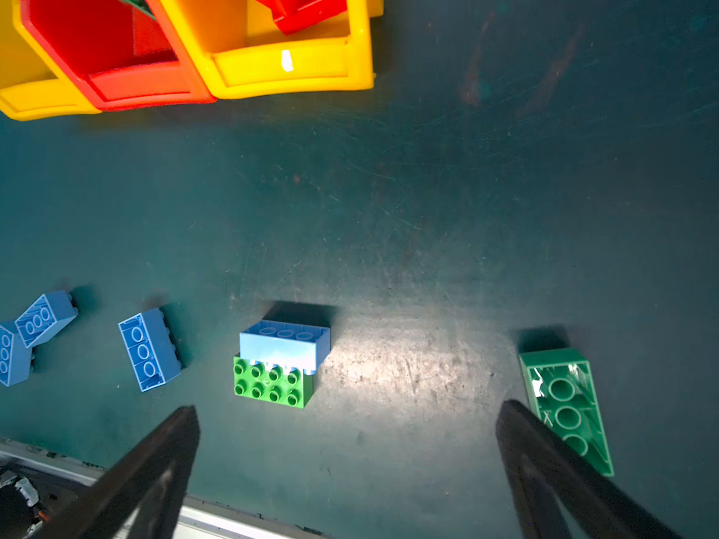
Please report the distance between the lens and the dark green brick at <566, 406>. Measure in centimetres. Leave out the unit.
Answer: 19
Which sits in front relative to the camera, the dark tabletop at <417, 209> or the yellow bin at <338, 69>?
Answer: yellow bin
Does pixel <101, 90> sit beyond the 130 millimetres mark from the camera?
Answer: yes
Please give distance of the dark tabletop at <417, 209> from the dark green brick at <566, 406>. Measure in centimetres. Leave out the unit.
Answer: 14
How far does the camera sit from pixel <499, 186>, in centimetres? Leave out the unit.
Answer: 20
